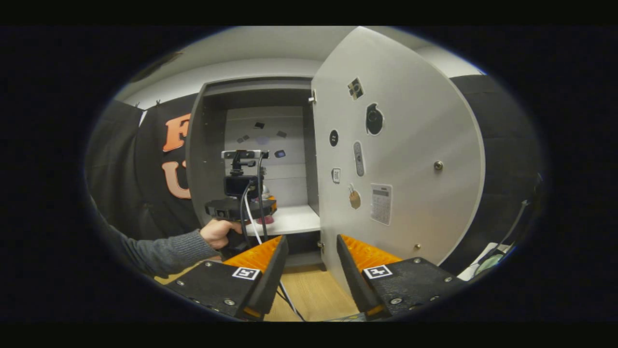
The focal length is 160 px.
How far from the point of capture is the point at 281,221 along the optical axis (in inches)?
22.57

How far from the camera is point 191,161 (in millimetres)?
349

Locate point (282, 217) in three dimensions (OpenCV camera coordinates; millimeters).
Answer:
(-115, 187, 610)

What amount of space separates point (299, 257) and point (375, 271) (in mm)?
661

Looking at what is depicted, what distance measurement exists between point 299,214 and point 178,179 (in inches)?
34.12

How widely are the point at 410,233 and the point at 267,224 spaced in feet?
1.662

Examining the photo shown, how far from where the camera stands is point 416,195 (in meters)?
0.126

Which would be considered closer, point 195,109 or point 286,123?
point 195,109

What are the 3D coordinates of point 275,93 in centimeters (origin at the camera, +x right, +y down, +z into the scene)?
(-13.6, -37.9, 51.2)

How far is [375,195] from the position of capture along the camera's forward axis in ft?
0.649

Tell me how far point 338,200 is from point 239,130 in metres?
0.656

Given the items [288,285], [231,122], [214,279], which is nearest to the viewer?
[214,279]

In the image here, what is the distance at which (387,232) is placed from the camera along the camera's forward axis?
172mm

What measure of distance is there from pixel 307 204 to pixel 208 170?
0.524 m

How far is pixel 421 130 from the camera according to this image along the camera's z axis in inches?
4.34

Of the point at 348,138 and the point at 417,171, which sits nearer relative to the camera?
the point at 417,171

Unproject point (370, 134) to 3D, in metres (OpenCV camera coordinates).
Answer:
(0.084, -0.068, 0.194)

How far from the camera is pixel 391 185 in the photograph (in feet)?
0.538

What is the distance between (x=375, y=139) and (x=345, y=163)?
10.0 centimetres

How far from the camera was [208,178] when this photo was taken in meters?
0.475

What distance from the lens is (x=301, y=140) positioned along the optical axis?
2.640 ft

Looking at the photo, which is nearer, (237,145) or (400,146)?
(400,146)

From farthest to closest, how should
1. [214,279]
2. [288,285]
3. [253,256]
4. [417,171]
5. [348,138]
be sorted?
[288,285] → [348,138] → [417,171] → [253,256] → [214,279]
